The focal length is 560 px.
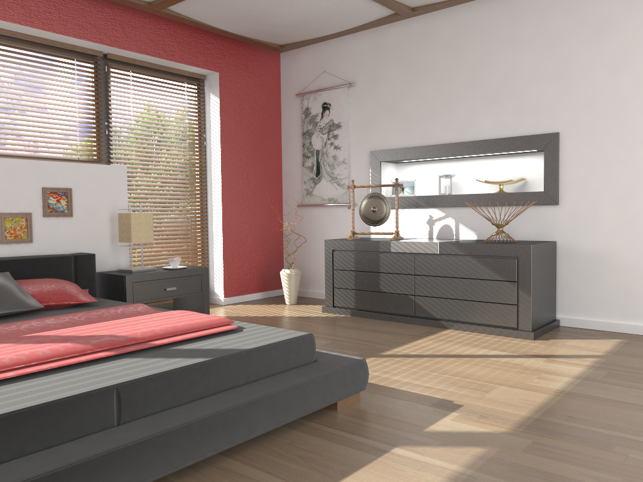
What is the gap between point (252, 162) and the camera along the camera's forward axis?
5.34 meters

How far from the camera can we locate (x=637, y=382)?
2.64m

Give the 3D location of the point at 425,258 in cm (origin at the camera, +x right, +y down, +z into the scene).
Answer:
(75, 13, 401)

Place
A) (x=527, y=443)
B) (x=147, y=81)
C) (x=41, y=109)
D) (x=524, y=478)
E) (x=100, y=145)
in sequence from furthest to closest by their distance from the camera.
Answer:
(x=147, y=81) → (x=100, y=145) → (x=41, y=109) → (x=527, y=443) → (x=524, y=478)

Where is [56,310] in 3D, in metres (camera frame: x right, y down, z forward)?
(-1.45, 0.38, 3.05)

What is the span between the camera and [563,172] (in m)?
3.92

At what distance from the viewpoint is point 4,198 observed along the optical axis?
355 centimetres

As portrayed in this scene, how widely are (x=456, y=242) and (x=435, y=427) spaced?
6.50ft

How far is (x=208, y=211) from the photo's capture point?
17.0ft

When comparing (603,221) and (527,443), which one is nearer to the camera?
(527,443)

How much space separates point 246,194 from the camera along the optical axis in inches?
208

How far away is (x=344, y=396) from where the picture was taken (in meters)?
2.30

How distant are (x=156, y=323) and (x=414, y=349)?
161 centimetres

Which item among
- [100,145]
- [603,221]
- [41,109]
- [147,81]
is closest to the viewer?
[603,221]

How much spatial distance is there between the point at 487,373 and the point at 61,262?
2733 millimetres

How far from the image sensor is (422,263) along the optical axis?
4033 mm

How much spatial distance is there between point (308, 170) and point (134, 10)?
2.04 metres

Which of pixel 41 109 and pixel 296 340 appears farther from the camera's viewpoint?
pixel 41 109

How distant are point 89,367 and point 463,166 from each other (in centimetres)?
357

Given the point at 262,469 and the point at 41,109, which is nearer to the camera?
the point at 262,469

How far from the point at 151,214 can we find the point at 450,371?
2.39m

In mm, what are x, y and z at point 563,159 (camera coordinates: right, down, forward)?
(1701, -576, 3913)

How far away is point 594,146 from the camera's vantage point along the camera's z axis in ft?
12.4
